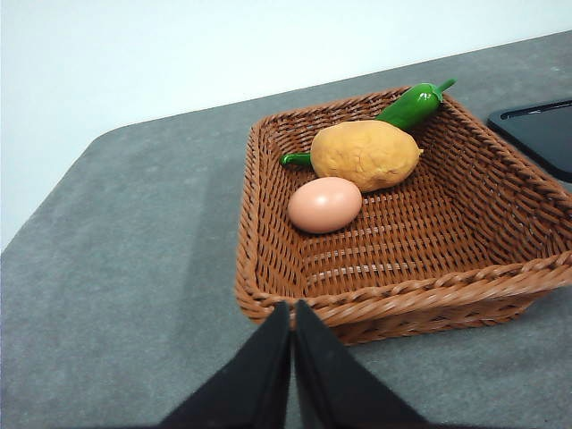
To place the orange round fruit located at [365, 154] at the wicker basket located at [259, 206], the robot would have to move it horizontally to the left in the image.
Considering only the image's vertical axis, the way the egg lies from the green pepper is down.
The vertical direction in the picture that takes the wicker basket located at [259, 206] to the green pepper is up.
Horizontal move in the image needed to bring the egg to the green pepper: right.
